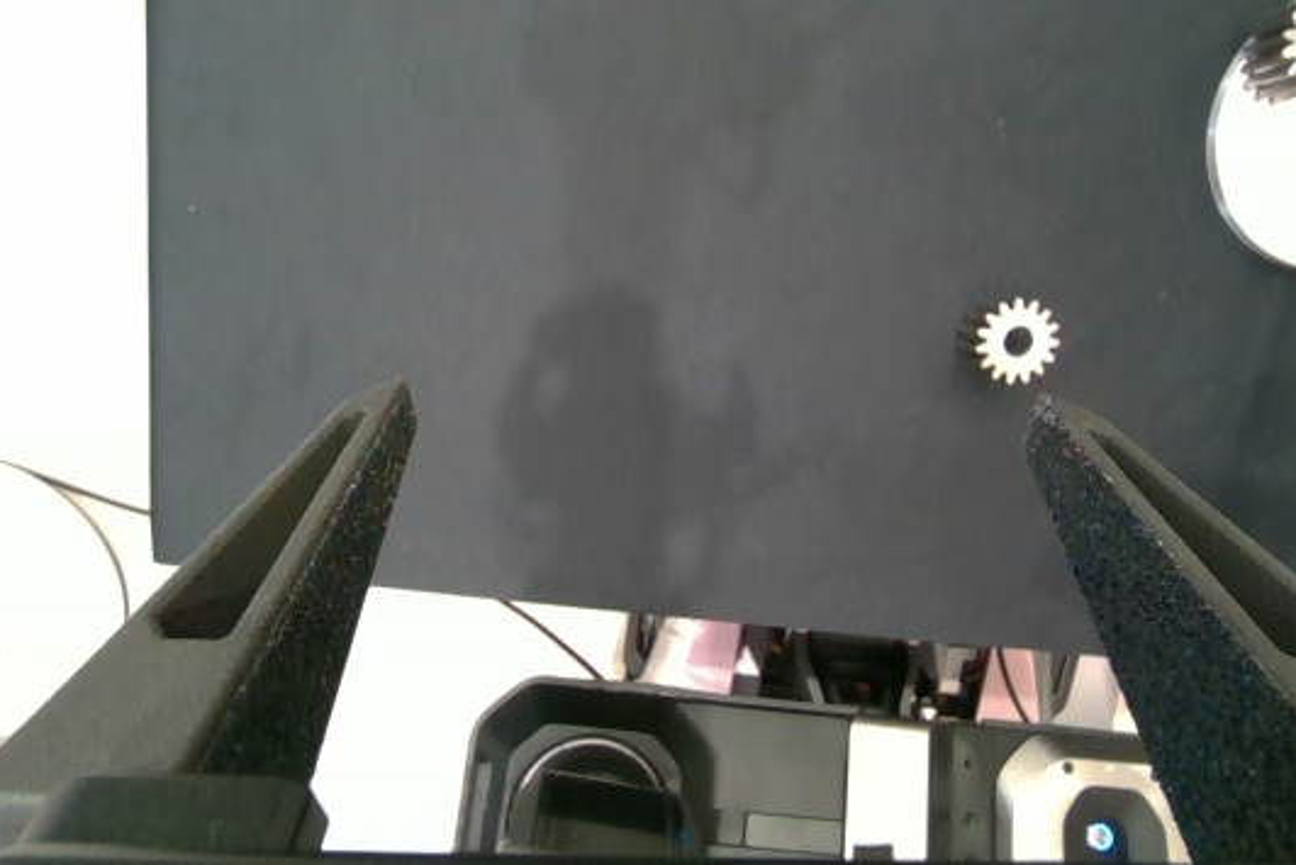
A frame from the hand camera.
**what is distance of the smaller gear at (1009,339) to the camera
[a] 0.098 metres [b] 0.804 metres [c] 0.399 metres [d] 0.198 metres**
c

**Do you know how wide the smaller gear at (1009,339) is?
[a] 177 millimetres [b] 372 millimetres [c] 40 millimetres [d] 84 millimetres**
c

